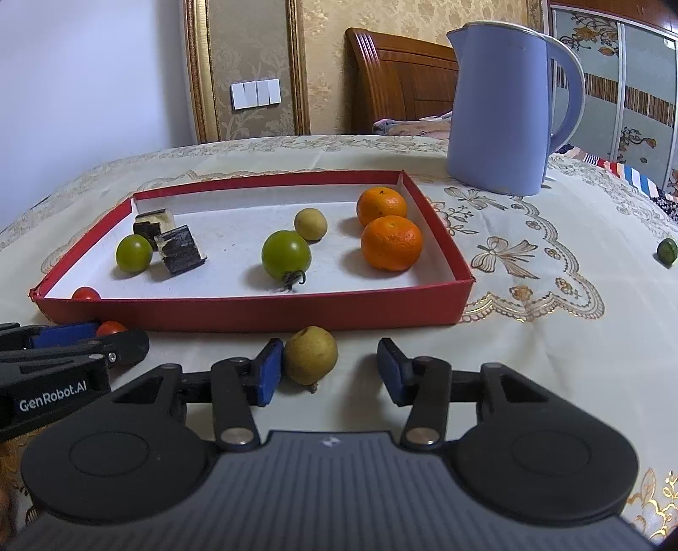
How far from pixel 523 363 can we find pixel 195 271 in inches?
9.52

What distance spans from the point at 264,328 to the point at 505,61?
0.40 meters

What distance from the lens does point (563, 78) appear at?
2.14 metres

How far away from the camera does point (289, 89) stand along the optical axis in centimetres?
97.5

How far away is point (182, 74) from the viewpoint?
814 mm

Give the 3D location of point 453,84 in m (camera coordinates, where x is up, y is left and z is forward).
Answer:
(0.945, -0.631, 1.333)

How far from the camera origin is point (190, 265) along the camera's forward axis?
0.779 feet

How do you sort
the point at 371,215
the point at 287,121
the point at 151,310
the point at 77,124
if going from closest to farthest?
the point at 151,310, the point at 371,215, the point at 77,124, the point at 287,121

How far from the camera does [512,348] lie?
160 millimetres

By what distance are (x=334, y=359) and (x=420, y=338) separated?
0.186ft

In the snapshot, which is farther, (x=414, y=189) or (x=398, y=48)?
(x=398, y=48)

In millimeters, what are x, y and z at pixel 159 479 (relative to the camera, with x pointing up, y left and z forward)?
(-36, 29, 40)

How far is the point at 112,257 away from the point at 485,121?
0.46 m

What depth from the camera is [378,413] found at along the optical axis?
0.450 feet

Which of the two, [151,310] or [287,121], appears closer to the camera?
[151,310]

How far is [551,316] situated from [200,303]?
0.22m

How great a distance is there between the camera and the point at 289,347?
0.14m

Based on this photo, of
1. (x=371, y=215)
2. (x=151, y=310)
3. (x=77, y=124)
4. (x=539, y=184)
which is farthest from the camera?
(x=77, y=124)

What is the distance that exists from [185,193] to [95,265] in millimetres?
128

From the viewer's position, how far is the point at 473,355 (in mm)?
161

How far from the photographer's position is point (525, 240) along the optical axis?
0.26 m

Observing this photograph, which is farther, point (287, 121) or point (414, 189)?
point (287, 121)

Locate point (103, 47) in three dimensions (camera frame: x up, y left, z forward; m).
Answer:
(0.694, 0.710, 0.603)
